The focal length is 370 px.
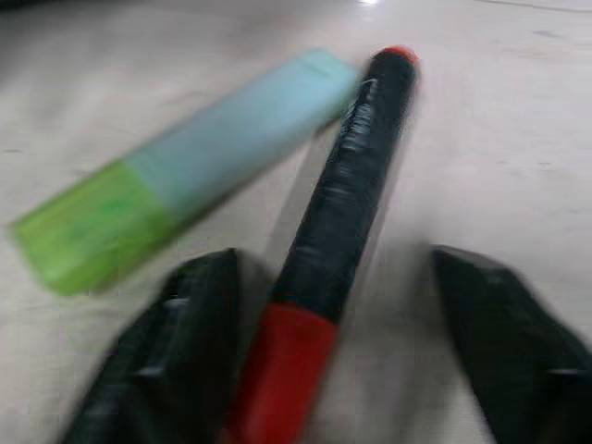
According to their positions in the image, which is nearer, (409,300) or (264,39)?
(409,300)

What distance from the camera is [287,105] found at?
11.7cm

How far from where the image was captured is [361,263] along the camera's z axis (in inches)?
4.02

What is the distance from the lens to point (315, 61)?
12.7cm

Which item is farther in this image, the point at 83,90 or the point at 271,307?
the point at 83,90

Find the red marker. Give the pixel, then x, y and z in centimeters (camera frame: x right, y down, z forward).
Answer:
(342, 240), at (1.3, 0.5, 9.3)

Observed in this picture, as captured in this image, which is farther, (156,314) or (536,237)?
(536,237)

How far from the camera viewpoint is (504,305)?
6.9cm

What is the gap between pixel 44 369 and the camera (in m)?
0.092

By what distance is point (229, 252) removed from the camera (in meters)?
0.093

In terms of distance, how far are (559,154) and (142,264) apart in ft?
0.437

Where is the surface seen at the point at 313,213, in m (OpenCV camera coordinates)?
(0.006, -0.002, 0.097)

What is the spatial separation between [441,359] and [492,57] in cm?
11.9

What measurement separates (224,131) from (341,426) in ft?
0.282

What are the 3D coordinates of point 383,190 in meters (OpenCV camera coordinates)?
(0.027, -0.009, 0.106)

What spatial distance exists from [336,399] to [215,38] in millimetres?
146

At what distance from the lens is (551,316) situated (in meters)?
0.066

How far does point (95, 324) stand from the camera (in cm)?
9.5
